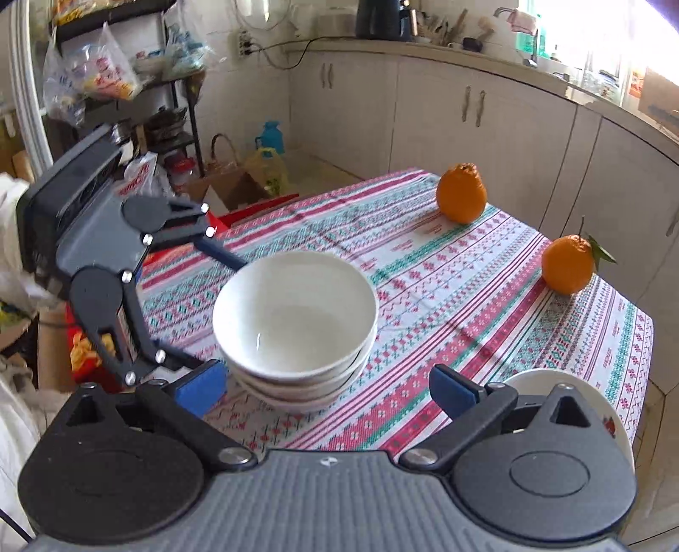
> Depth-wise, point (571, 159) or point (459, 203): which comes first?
Point (459, 203).
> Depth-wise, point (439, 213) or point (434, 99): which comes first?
Point (439, 213).
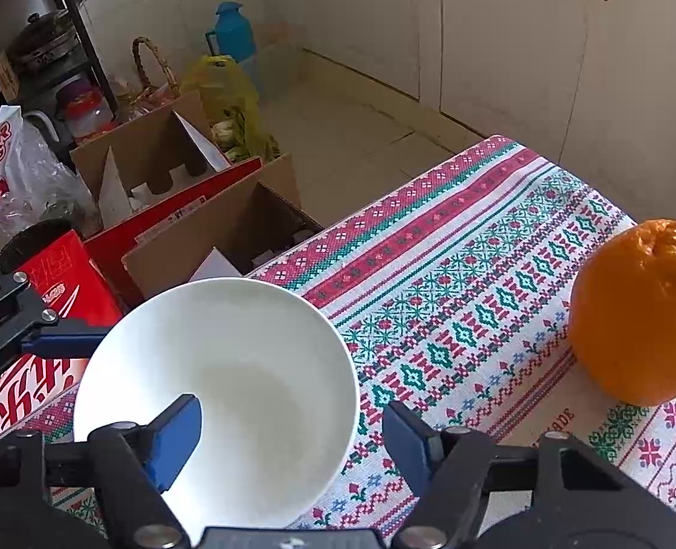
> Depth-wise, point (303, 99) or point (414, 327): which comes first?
Point (414, 327).
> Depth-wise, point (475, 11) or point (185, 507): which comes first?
Point (185, 507).
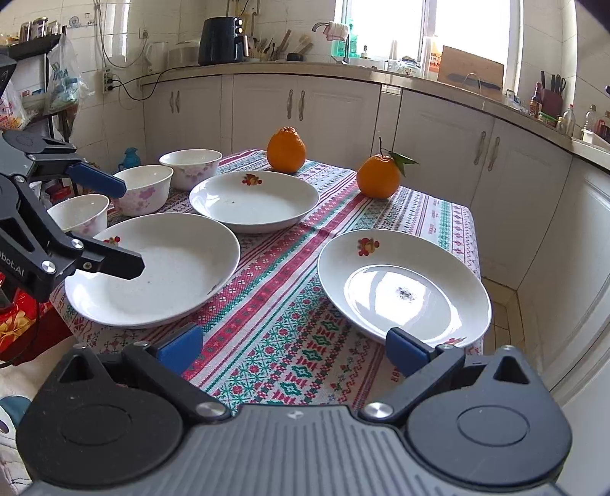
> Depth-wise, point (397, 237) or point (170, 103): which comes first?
Point (397, 237).
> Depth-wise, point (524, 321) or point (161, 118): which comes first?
Point (524, 321).
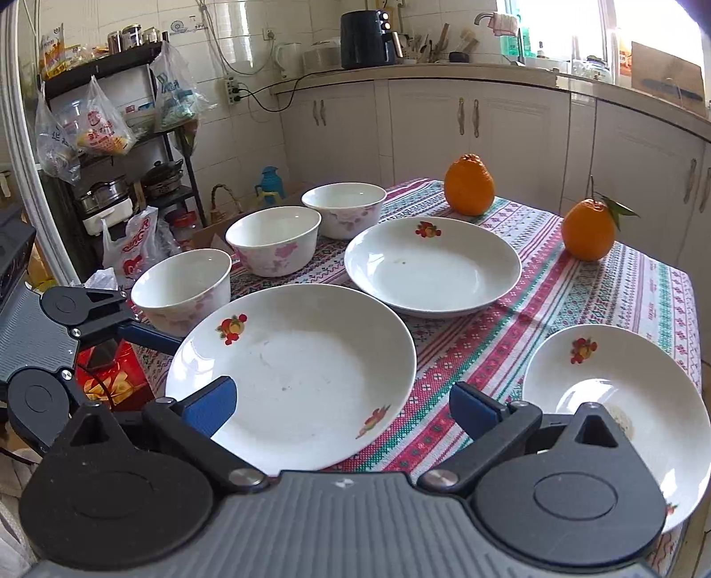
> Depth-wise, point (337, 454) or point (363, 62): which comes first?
Point (337, 454).
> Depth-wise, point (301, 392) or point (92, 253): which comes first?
Point (301, 392).
